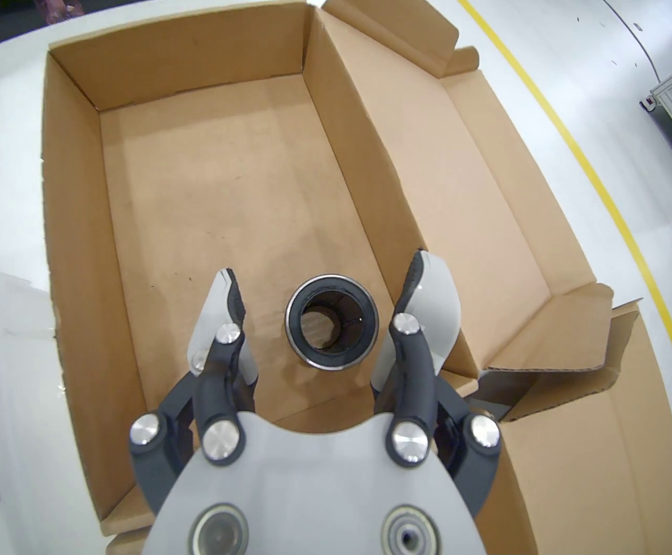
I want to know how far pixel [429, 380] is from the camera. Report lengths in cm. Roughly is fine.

Looks like 7 centimeters.

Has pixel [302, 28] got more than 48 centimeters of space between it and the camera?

No

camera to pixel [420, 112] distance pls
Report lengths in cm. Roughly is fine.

23 centimeters, roughly.

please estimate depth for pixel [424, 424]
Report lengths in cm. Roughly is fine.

6 centimeters, roughly.

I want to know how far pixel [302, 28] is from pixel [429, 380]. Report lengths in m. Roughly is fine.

About 0.29 meters.

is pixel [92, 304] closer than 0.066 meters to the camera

No

